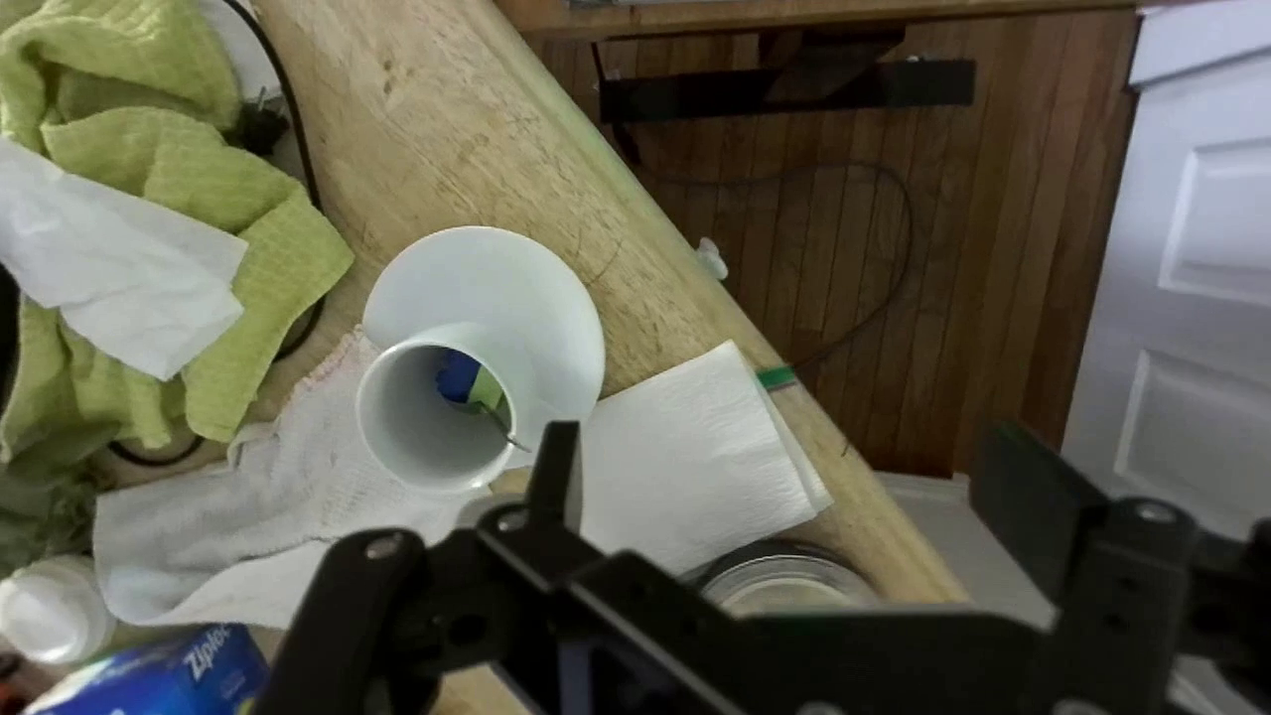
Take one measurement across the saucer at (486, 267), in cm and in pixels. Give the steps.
Real size ≈ 16.0 cm
Edges: (387, 266), (604, 354)
Size in pixels = √((604 − 387)² + (354 − 266)²) = 234 px
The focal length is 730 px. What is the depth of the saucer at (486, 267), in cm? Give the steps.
Depth = focal length × real size / size in pixels = 730 × 16.0 / 234 = 49.9 cm
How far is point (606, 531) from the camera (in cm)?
54.1
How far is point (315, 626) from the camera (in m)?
0.09
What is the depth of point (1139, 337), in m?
1.27
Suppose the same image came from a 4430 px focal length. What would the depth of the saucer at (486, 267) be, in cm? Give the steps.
Depth = focal length × real size / size in pixels = 4430 × 16.0 / 234 = 302.9 cm
